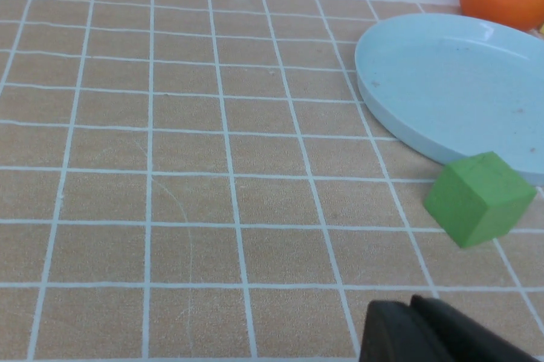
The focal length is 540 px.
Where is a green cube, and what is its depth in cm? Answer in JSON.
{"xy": [477, 198], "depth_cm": 26.6}
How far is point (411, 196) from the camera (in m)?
0.309
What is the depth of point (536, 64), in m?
0.415
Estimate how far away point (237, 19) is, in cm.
44.3
